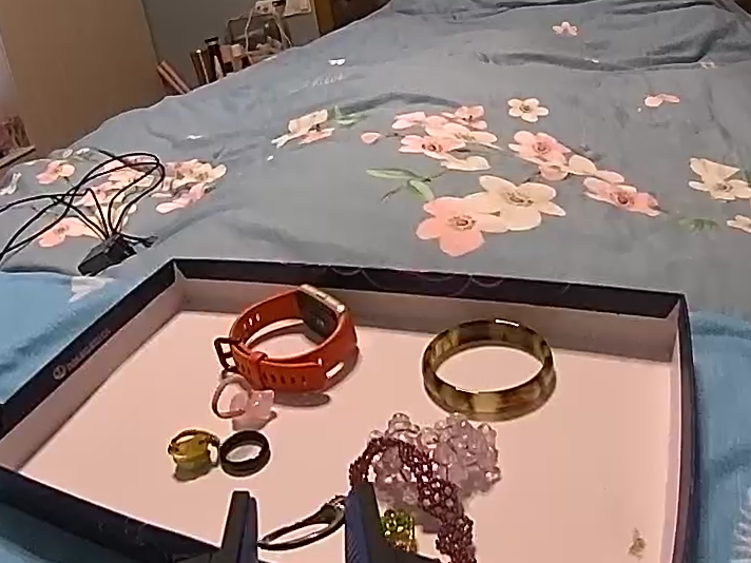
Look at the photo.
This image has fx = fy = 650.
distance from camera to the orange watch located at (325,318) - 34 cm
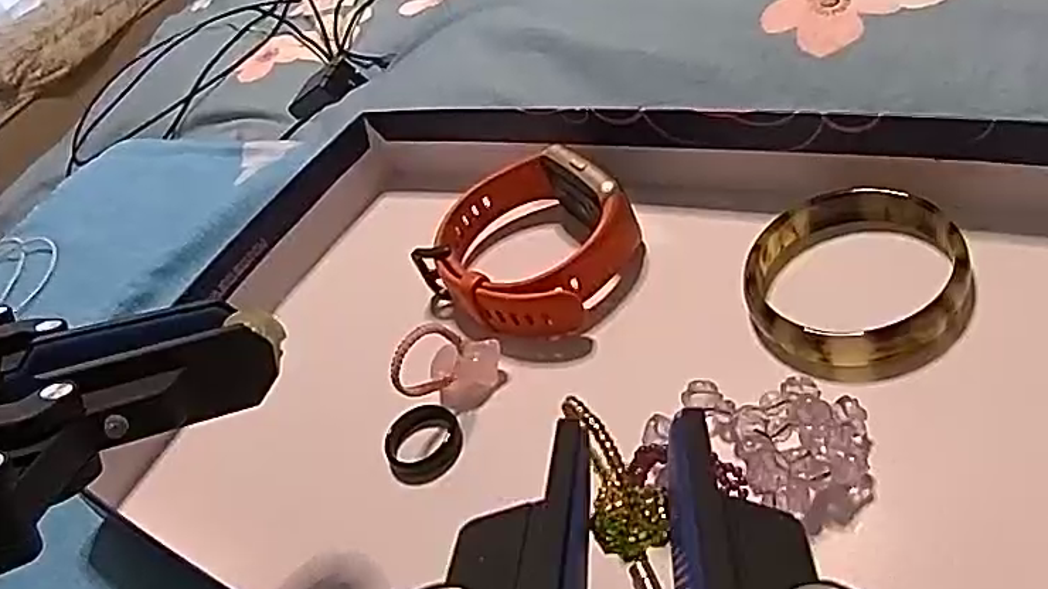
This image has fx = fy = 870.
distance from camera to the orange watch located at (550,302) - 24 cm
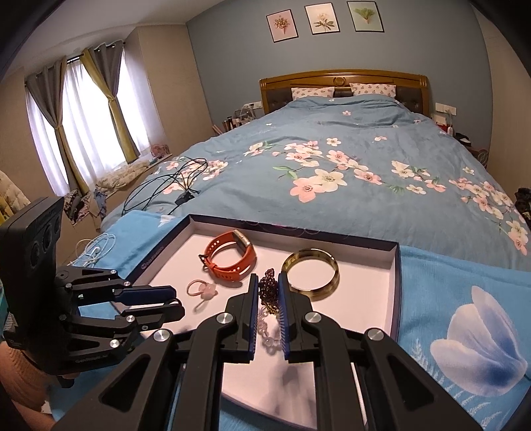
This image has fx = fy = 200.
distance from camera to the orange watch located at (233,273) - 22 cm
